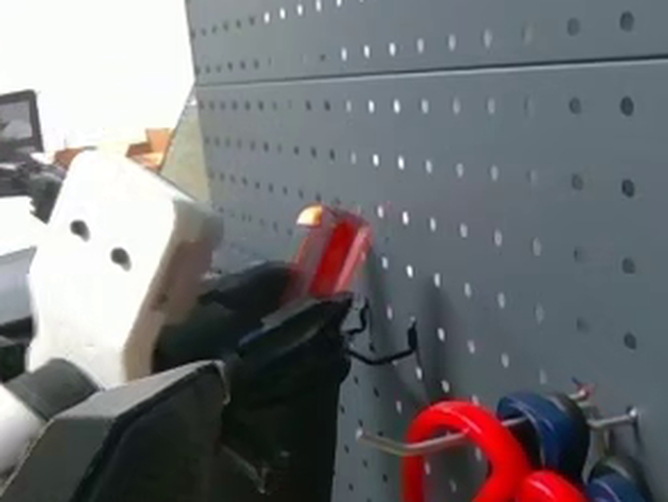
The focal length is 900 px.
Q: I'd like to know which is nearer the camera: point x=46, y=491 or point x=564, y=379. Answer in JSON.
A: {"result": "point x=46, y=491"}
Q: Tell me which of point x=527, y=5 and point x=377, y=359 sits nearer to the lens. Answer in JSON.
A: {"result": "point x=527, y=5"}
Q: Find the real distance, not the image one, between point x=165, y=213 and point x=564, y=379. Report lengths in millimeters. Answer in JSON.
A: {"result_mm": 138}
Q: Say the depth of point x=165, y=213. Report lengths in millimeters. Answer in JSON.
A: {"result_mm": 257}
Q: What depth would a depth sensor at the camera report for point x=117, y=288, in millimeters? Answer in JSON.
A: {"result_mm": 267}
